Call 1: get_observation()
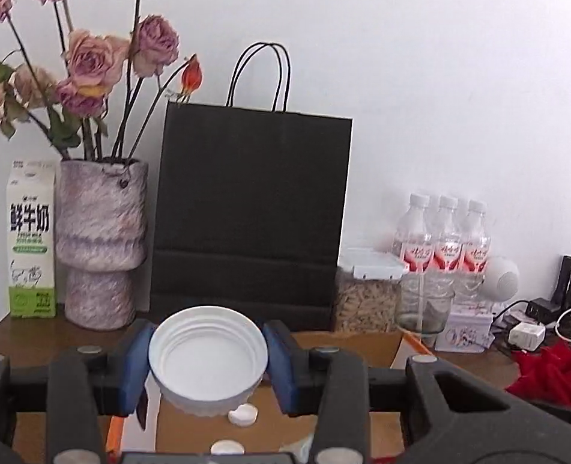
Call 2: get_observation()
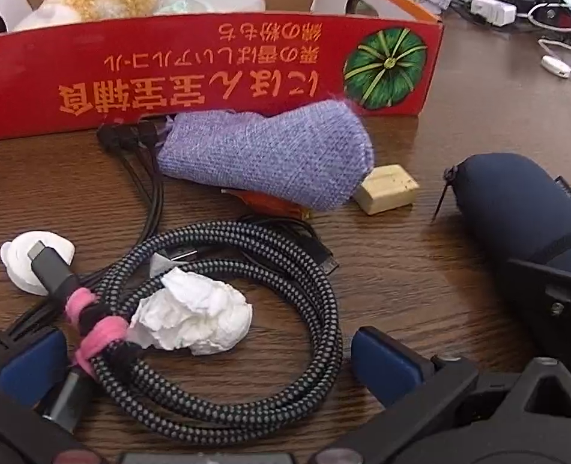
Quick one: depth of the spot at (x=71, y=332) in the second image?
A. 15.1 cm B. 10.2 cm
A.

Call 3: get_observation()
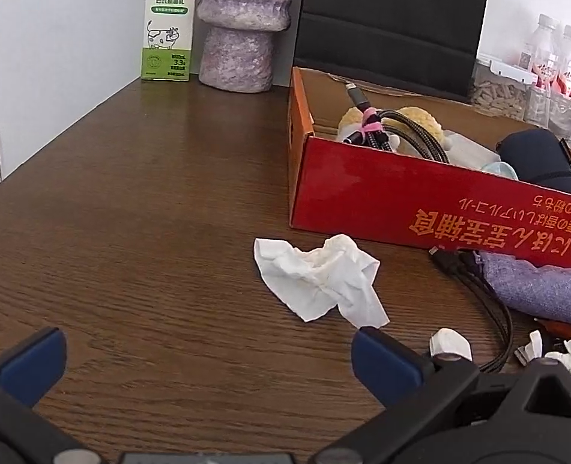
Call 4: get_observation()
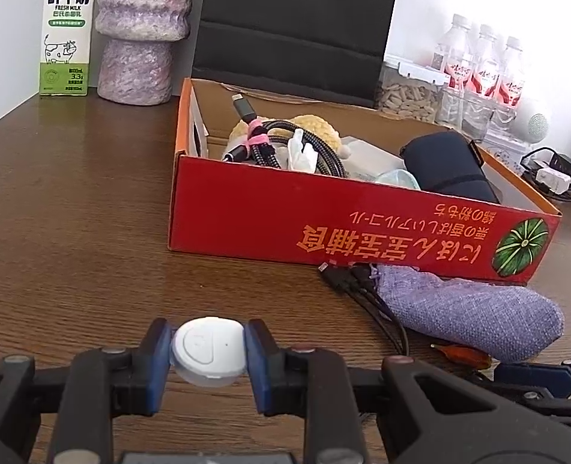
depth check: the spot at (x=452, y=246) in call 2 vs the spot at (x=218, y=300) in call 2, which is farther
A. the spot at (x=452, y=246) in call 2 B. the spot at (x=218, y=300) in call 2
A.

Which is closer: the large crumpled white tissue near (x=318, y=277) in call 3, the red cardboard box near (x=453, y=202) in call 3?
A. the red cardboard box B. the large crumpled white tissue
B.

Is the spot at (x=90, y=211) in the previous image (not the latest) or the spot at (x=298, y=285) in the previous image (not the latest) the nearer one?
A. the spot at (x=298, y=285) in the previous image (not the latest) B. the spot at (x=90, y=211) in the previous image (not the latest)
A.

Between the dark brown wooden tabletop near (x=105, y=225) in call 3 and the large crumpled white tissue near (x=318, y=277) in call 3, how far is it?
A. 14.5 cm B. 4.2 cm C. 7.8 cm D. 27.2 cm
A.

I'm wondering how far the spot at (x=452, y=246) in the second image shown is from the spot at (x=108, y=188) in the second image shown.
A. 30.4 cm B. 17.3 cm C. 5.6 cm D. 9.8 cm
B.

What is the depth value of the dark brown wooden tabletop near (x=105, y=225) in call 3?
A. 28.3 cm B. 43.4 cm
A.

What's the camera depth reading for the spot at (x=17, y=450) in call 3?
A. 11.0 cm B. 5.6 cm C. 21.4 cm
B.

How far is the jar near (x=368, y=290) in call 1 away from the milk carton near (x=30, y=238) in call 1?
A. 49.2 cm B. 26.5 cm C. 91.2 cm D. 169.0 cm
A.

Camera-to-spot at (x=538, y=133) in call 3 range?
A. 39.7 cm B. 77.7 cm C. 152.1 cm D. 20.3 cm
A.

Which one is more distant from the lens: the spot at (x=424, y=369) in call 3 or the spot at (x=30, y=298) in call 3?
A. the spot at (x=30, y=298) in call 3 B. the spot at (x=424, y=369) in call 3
A.

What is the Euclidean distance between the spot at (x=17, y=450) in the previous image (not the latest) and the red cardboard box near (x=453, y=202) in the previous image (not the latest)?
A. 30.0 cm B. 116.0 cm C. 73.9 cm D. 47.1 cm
A.

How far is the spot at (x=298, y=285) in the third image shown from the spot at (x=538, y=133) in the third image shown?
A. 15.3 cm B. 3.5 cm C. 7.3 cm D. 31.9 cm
D.

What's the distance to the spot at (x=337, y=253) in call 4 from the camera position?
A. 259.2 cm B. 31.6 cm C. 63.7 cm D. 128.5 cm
B.

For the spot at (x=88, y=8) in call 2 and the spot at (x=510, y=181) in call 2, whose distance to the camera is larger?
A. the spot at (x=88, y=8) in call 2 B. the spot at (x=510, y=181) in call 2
A.

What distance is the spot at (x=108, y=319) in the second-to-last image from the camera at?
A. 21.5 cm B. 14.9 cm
A.

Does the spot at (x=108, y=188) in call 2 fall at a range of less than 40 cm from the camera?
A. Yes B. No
A.

